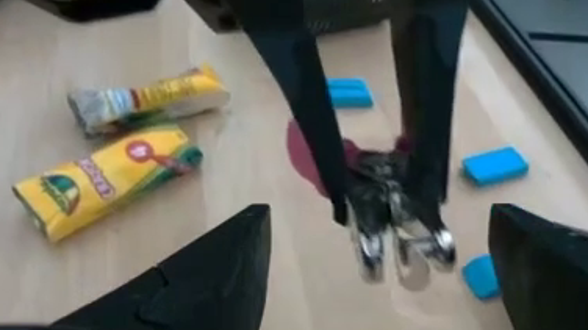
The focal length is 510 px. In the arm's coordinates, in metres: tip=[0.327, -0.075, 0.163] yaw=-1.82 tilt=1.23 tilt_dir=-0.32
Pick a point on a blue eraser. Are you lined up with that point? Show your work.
Blue eraser: pixel (493, 166)
Where the gripper would land if it went straight down: (377, 234)
Error right in the picture ≈ 0.137 m
Error up in the picture ≈ 0.195 m
Picture right, in the arm's axes = (cos(yaw), sin(yaw)) = (cos(-1.82), sin(-1.82)) = (-0.247, -0.969)
Picture up, in the arm's axes = (-sin(yaw), cos(yaw)) = (0.969, -0.247)
Move = error right × picture right + error up × picture up = 0.137 × (-0.247, -0.969) + 0.195 × (0.969, -0.247) = (0.155, -0.181) m
Goal = tip + move = (0.327, -0.075) + (0.155, -0.181) = (0.482, -0.256) m
Distance to move = √(0.155² + (-0.181)²) = 0.238 m
Lined up (within 0.02 m)? 0.238 ≥ 0.02, so no
